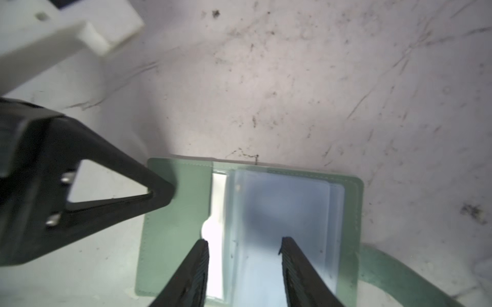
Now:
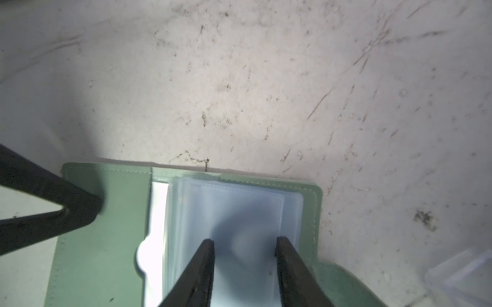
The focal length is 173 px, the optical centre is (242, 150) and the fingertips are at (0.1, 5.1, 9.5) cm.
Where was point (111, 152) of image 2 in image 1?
[181, 150]
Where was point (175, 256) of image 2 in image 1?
[232, 233]
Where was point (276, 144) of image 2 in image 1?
[318, 141]
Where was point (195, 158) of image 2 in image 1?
[247, 154]
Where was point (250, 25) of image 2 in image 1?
[294, 40]
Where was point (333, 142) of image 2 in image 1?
[373, 139]
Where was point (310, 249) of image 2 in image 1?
[353, 237]
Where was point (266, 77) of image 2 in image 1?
[308, 84]
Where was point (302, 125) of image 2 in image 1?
[342, 124]
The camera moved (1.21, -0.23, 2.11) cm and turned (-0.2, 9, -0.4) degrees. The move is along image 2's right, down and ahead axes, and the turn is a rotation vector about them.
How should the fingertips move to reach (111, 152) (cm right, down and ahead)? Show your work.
Same point in image 1: (181, 150)
Lens distortion: small
Corrected for the turn = (181, 150) rotated by (0.2, -9, 0.4) degrees = (148, 149)
Disparity in x = 148 - 111 = 37 px
Pixels from centre = 148 - 242 = -94 px
Depth = (focal length * move right - pixels from centre * move ahead) / disparity = (173 * 1.21 - (-94) * 2.11) / 37 = (209.33 - (-198.34)) / 37 = 407.67 / 37 = 11.0 cm
Right of the camera = (x - centre x) * depth / focal length = (111 - 242) * 11.0 / 173 = -8.3 cm
Down from the camera = (y - centre y) * depth / focal length = (152 - 150) * 11.0 / 173 = 0.1 cm
Offset = (right, down, depth) - fingertips = (-8.3, 0.1, 11.0) - (0.1, 5.1, 9.5) = (-8.4, -5.0, 1.5) cm
Would the fingertips close on that exact spot? no
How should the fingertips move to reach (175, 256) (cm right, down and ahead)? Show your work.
Same point in image 1: (232, 233)
Lens distortion: small
Corrected for the turn = (232, 233) rotated by (0.2, -9, 0.4) degrees = (204, 234)
Disparity in x = 204 - 175 = 29 px
Pixels from centre = 204 - 242 = -38 px
Depth = (focal length * move right - pixels from centre * move ahead) / disparity = (173 * 1.21 - (-38) * 2.11) / 29 = (209.33 - (-80.18)) / 29 = 289.51 / 29 = 10.0 cm
Right of the camera: about -3.9 cm
Down from the camera: about 5.7 cm
Offset = (right, down, depth) - fingertips = (-3.9, 5.7, 10.0) - (0.1, 5.1, 9.5) = (-4.0, 0.6, 0.5) cm
Would the fingertips close on that exact spot? maybe
